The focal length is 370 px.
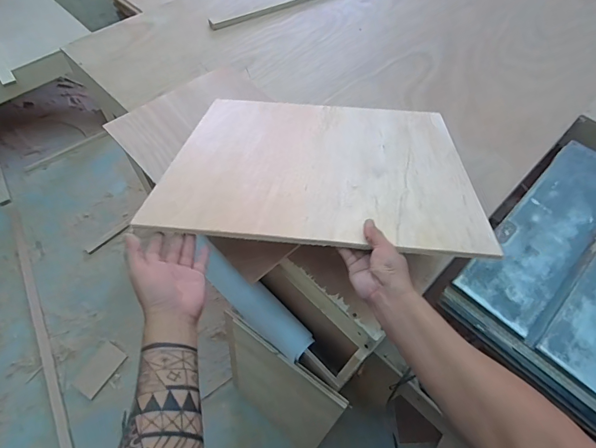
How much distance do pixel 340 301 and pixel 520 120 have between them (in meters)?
0.78

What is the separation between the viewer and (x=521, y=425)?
0.36 metres

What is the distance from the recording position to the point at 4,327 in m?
1.52

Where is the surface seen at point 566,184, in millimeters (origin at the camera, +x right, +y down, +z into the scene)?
(618, -91, 862)

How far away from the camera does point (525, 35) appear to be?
1189mm

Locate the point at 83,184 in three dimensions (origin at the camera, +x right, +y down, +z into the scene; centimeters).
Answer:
(-107.8, -19.7, 187.9)

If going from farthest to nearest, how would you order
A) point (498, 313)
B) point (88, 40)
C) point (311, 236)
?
point (88, 40) → point (498, 313) → point (311, 236)

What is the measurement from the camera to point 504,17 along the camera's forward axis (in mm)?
1203

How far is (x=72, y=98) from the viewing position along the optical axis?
223.5 cm

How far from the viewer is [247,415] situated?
1335mm

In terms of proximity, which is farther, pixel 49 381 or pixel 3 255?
pixel 3 255

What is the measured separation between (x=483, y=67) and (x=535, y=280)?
0.70 meters

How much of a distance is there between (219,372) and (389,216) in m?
1.11

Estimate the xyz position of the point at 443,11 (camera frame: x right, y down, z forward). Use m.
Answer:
(0.468, -0.682, 1.202)

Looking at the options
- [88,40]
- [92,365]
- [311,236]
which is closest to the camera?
[311,236]

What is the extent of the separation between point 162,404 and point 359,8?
51.03 inches

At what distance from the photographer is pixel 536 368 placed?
2.172 ft

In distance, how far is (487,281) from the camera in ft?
2.40

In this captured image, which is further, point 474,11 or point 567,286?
point 474,11

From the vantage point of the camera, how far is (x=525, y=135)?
3.311 feet

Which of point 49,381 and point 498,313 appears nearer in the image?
point 498,313

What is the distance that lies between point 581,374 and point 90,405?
1.52m

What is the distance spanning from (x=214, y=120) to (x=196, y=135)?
7.9 centimetres
